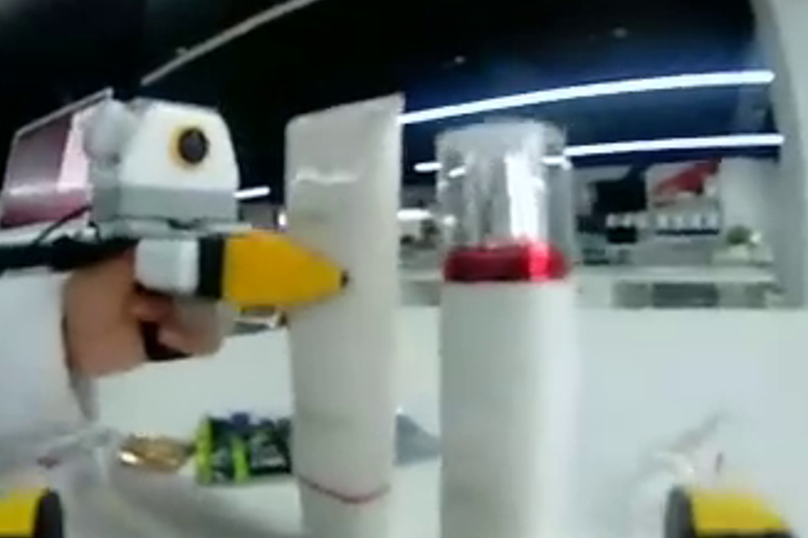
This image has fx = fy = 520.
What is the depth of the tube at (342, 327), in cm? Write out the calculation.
True size ≈ 4.1 cm
Opposite edges: (291, 326), (394, 328)
Size in pixels = sqrt((394 - 291)^2 + (328 - 326)^2) = 103 px
Distance from the camera = focal length * true size / size in pixels = 520 * 4.1 / 103 = 20.7 cm
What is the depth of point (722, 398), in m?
0.36
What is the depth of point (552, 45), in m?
3.79
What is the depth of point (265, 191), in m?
5.49
